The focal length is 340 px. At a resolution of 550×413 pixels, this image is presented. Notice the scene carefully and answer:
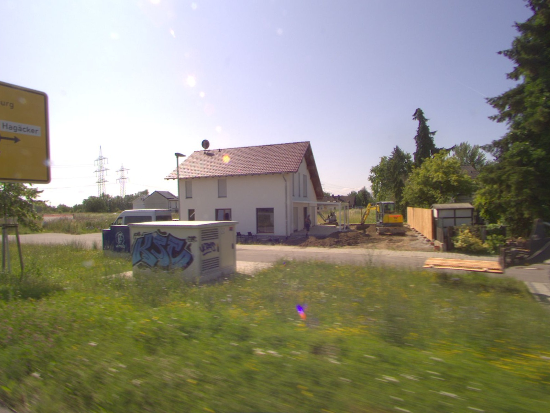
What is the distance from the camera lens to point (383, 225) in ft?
88.4

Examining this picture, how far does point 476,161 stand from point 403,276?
77226 millimetres

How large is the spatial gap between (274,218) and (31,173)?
20307mm

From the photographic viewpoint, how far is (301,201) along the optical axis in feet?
91.8

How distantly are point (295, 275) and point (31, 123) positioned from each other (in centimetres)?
850

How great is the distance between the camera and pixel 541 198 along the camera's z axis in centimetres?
1574

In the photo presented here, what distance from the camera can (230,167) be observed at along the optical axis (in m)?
29.6

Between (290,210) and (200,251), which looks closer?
(200,251)

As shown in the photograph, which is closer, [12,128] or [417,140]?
[12,128]

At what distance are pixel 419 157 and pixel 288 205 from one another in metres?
21.4

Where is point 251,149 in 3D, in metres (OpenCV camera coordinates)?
(-2.32, -5.27, 32.62)

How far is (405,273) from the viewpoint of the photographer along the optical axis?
9.46 m

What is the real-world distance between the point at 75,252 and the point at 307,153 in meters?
21.9

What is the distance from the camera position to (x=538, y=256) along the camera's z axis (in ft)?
28.5

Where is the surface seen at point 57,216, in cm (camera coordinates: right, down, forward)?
(-2815, 130, 4219)

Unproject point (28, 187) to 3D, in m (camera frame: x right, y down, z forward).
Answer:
(-7.60, -0.58, 10.05)

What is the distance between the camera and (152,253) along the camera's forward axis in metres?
11.6

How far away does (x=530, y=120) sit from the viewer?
620 inches

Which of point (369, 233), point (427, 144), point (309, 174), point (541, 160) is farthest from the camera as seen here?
point (427, 144)

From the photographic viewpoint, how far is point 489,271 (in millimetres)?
8884

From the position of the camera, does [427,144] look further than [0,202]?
Yes

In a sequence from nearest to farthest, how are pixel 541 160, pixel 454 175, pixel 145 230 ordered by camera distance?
pixel 145 230 < pixel 541 160 < pixel 454 175

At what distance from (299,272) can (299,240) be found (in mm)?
14535
